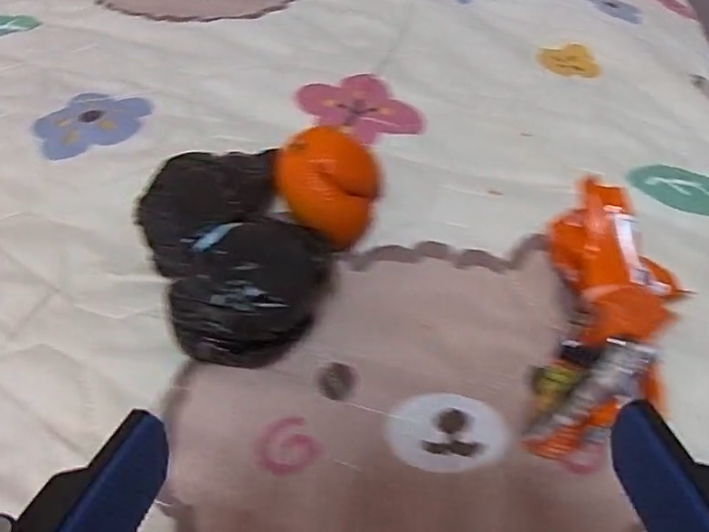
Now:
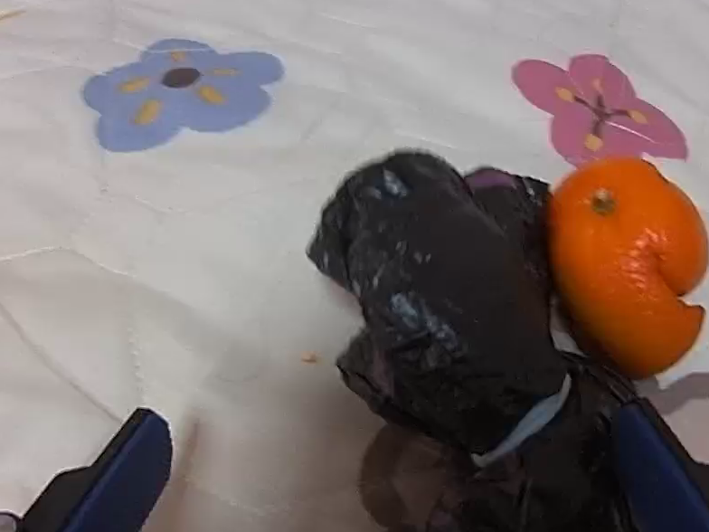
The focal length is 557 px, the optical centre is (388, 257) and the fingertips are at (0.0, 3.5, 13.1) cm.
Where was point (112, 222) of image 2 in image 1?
[52, 195]
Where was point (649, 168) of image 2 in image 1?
[332, 130]
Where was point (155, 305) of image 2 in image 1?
[77, 233]
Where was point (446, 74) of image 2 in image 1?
[251, 100]
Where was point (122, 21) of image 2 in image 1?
[53, 82]
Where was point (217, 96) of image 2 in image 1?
[112, 125]
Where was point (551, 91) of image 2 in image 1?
[320, 102]
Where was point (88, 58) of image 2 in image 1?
[33, 107]
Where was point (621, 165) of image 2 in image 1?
[315, 131]
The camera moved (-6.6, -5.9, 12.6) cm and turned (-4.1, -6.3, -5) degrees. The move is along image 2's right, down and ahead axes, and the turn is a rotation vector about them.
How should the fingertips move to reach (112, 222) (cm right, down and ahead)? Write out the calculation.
In image 1: (52, 195)
Lens distortion: too large to triangulate
Depth by eye ≈ 16.1 cm
Right of the camera ≈ -8.8 cm
Down from the camera ≈ -1.1 cm
From the fingertips = (right, down, depth) - fingertips = (-8.8, -1.1, 16.1) - (0.0, 3.5, 13.1) = (-8.8, -4.6, 3.0) cm
Between the fingers? no
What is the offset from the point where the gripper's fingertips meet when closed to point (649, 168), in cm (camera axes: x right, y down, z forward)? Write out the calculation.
In image 1: (332, 130)
Lens distortion: too large to triangulate
Depth by eye ≈ 14.2 cm
Right of the camera ≈ 7.3 cm
Down from the camera ≈ -2.5 cm
From the fingertips = (right, down, depth) - fingertips = (7.3, -2.5, 14.2) - (0.0, 3.5, 13.1) = (7.3, -6.0, 1.1) cm
Between the fingers? no
